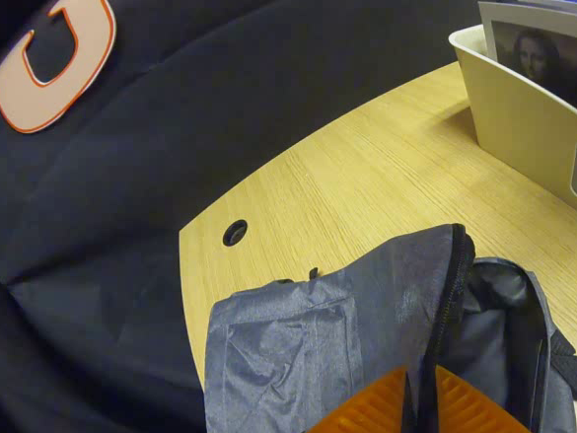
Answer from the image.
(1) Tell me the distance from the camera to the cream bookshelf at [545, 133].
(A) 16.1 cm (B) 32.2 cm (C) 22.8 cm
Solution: C
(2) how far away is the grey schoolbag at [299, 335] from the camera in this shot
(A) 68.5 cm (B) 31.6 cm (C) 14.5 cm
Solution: B
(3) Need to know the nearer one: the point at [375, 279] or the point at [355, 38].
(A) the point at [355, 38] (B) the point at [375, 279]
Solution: B
